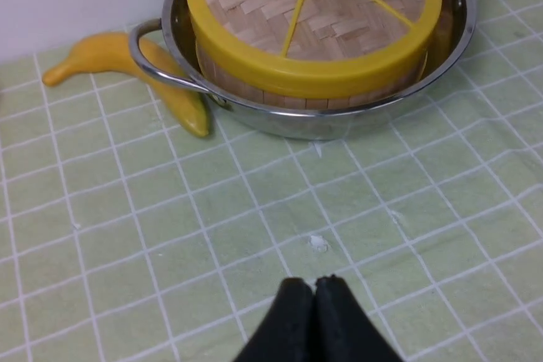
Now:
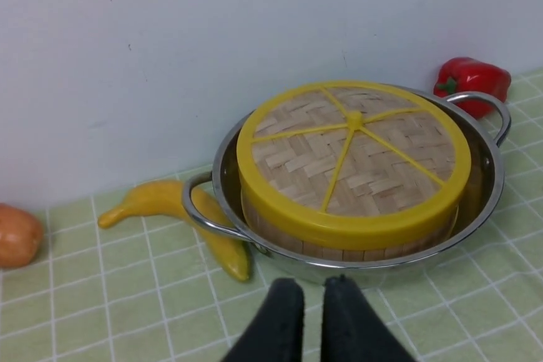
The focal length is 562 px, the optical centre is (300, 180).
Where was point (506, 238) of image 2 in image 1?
[474, 85]
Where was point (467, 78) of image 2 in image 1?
out of view
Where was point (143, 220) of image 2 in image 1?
[92, 77]
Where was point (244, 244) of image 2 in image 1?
[201, 98]
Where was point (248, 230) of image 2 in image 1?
[204, 80]
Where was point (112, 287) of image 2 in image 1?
[64, 146]
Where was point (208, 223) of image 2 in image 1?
[160, 73]
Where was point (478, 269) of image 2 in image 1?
[444, 117]
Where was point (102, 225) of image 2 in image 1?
[47, 83]
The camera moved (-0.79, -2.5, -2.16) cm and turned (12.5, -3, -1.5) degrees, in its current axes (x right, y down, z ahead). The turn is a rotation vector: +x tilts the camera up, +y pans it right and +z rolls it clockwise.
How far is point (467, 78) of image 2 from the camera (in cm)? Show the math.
Match in image 1: out of view, so can't triangulate
Depth ≈ 66.7 cm
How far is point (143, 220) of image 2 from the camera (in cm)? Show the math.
Match in image 1: (92, 77)
Lens distortion: small
Without the rotation = (92, 77) rotated by (-12.5, 3, 1.5) degrees = (129, 197)
Parallax in y = 197 - 220 = -23 px
Pixels from centre = 197 - 180 = 17 px
Depth = (focal length * move down - pixels from centre * move ahead) / parallax = (562 * (-2.5) - 17 * (-2.16)) / (-23) = (-1405 - (-36.72)) / (-23) = -1368.28 / (-23) = 59.5 cm
